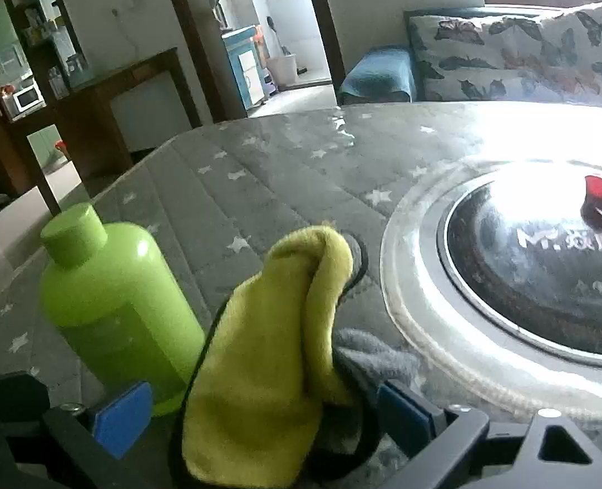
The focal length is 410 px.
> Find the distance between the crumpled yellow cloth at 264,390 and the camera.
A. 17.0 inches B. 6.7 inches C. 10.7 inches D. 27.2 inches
B
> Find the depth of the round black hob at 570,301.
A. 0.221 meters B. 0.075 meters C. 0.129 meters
A
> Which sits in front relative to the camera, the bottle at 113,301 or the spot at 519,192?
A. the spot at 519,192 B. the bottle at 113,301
B
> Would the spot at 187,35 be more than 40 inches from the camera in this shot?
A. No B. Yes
B
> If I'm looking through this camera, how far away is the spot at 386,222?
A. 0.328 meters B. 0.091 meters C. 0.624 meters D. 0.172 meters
A
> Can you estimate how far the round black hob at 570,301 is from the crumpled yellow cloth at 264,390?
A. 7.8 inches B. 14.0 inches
A
